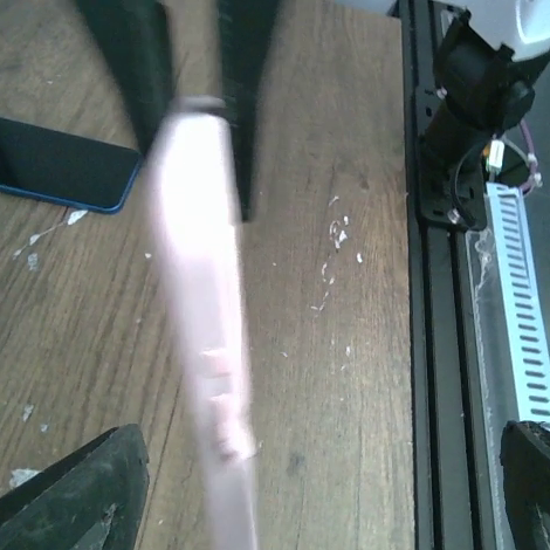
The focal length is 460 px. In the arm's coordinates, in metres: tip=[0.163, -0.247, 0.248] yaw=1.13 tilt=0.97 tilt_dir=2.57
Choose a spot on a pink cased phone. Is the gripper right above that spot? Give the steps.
Pink cased phone: at (190, 164)
Spot straight below the gripper: (255, 518)
Offset right in the picture ~ -0.030 m
Offset up in the picture ~ 0.043 m
Picture right, in the arm's axes = (cos(yaw), sin(yaw)) = (cos(1.13), sin(1.13)) = (0.427, 0.904)
Picture up, in the arm's axes = (-sin(yaw), cos(yaw)) = (-0.904, 0.427)
Move = offset right * picture right + offset up * picture up = -0.030 * (0.427, 0.904) + 0.043 * (-0.904, 0.427) = (-0.052, -0.009) m
Goal = tip + move = (0.163, -0.247) + (-0.052, -0.009) = (0.111, -0.256) m
Length of the move = sqrt((-0.052)**2 + (-0.009)**2) = 0.053 m
Lined up (within 0.02 m)? 0.053 >= 0.02, so no
